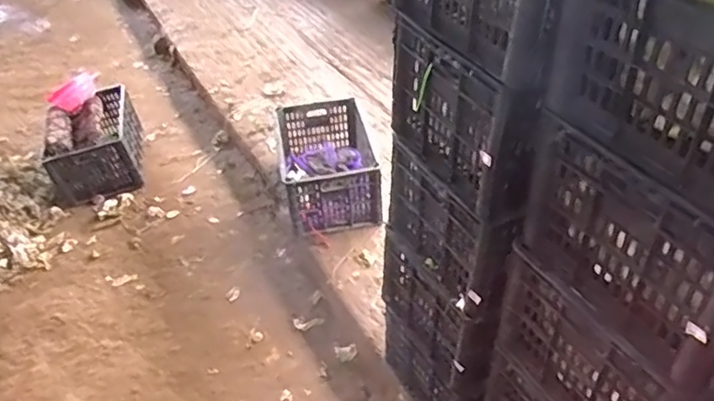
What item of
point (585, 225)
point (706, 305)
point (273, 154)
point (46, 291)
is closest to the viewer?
point (706, 305)

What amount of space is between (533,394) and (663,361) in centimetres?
32.7

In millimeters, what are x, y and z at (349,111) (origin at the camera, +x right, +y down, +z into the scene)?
(-28, -313, 2036)

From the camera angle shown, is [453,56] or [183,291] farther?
[183,291]

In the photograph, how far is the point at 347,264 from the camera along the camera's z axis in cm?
172.3

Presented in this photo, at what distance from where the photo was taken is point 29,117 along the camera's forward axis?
7.007 ft

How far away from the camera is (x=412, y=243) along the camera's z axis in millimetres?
1155

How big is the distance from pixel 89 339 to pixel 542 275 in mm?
1350

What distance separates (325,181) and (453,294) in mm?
764

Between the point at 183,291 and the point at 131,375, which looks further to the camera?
the point at 183,291

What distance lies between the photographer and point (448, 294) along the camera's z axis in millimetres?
1099

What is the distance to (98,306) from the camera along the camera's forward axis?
174.8 centimetres

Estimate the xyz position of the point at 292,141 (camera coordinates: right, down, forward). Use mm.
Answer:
(-222, -205, 1994)

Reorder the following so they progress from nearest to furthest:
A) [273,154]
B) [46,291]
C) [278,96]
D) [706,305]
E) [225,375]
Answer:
1. [706,305]
2. [225,375]
3. [46,291]
4. [273,154]
5. [278,96]

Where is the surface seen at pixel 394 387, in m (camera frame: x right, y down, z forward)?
(0.096, 0.482, 1.486)

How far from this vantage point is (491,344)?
101.2cm

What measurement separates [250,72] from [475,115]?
1.98 m

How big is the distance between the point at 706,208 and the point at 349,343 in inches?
46.11

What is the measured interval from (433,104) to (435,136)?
0.188 ft

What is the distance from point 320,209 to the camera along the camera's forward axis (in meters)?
1.80

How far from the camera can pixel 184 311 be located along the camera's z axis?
1730mm

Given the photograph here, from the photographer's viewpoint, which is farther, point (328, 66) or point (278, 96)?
point (328, 66)

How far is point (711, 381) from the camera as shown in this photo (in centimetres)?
61.1
